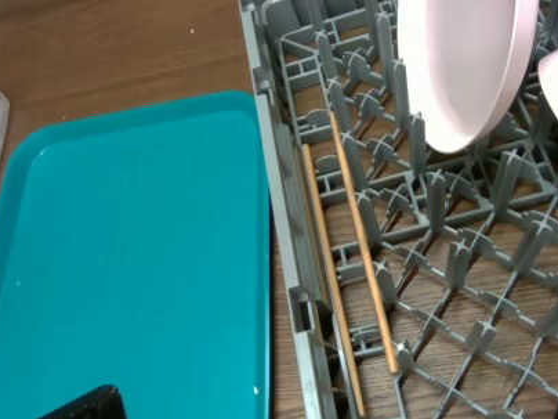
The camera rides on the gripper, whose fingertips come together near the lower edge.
Please say if the white bowl at (466, 39) is on the left or right of the tool.
Answer: right
Please say if the teal tray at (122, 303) is on the left or right of the tool.
Answer: left
Looking at the wrist feed, should the fingers be moved up or down to point at the white bowl at (466, 39)?
Answer: up
The gripper tips — how far from the wooden chopstick at (343, 158)? Measure in millimeters. Digits only.
Answer: 333
how far forward along the tool axis is the teal tray relative to the finger tips
Measure in millimeters. Digits only.
Answer: 292
